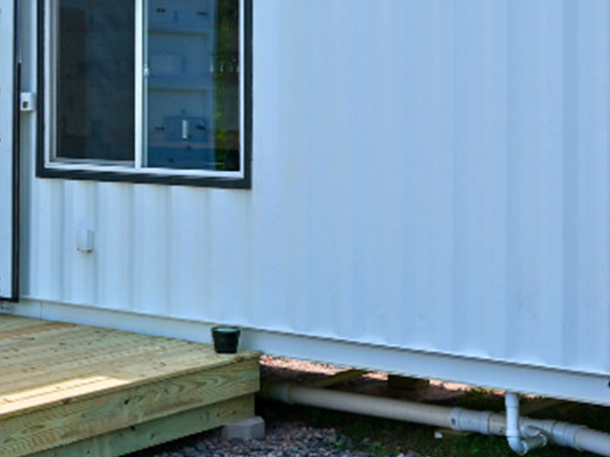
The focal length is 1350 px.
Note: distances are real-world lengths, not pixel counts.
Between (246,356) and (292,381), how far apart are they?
468 mm

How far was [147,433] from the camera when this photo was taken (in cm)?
534

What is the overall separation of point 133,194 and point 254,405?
1.10m

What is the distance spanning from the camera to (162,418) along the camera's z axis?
5.41 meters

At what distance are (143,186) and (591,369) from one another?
2.12 m

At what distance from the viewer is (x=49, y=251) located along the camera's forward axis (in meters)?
6.49

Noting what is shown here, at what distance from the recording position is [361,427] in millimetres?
6062

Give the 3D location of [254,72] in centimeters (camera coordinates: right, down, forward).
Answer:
(-22, -68, 590)

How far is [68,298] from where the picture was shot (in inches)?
255

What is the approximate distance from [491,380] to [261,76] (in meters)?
1.59

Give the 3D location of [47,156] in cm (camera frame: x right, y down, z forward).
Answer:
(-125, -35, 645)

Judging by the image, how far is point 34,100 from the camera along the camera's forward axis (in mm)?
6442

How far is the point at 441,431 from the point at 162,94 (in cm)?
190

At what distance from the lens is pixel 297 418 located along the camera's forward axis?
247 inches

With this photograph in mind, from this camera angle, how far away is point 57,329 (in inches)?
249

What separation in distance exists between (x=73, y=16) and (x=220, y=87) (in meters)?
0.90

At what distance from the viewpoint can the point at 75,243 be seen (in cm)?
640

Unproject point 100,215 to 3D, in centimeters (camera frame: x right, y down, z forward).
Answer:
(-96, -6, 631)
